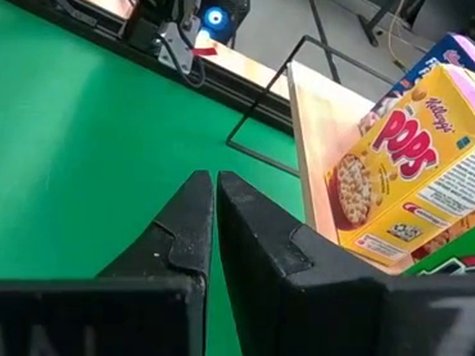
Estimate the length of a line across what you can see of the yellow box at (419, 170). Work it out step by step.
True size: about 8.0 cm
Edge pixels: (377, 123), (462, 218)
Size in pixels = sqrt((462 - 377)^2 + (218 - 123)^2) = 127 px
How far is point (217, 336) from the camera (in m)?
0.364
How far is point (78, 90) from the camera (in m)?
0.514
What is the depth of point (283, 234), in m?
0.071
